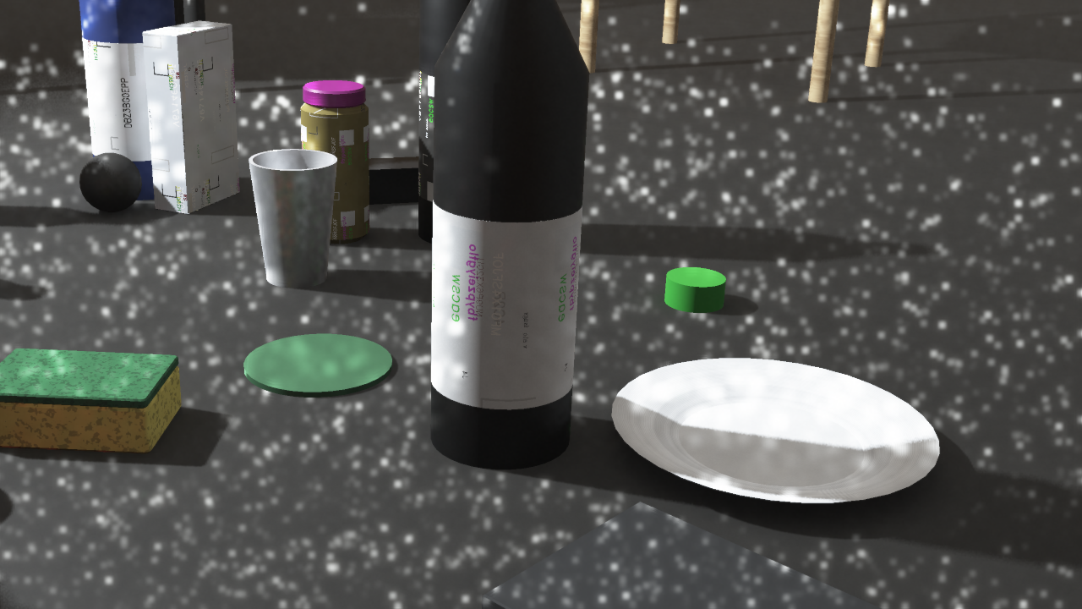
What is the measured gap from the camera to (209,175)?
1.23 meters

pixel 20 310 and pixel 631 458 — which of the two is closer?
pixel 631 458

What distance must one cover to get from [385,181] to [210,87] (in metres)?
0.19

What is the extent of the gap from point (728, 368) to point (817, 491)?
165 millimetres

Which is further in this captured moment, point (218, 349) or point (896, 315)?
point (896, 315)

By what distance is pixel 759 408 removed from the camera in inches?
32.85

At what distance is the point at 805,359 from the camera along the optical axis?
0.93 metres

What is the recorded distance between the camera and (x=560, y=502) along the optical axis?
71.5 cm

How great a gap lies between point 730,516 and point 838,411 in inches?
6.18

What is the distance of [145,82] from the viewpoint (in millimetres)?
1206

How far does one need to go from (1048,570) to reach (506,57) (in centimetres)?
40.0

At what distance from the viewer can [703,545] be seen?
61.3 centimetres

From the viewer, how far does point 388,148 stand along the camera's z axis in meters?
1.48

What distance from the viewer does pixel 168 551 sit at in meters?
0.65

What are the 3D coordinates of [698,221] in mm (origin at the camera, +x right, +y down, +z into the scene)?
(159, -84, 1253)

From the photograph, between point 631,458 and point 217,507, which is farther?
point 631,458

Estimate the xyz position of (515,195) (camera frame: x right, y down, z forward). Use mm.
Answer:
(-14, -60, 689)
